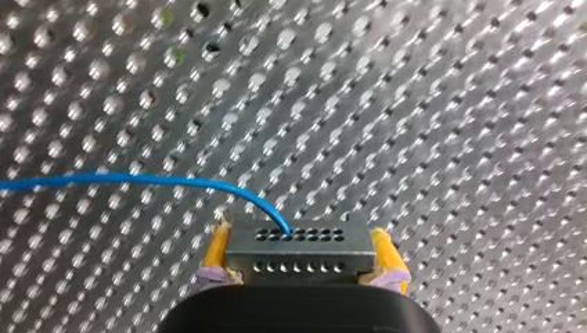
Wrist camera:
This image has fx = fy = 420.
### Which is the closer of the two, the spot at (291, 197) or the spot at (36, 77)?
spot at (36, 77)

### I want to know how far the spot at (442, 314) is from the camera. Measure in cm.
32.3

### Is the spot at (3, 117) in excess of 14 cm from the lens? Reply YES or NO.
YES

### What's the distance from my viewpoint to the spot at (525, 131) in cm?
25.3

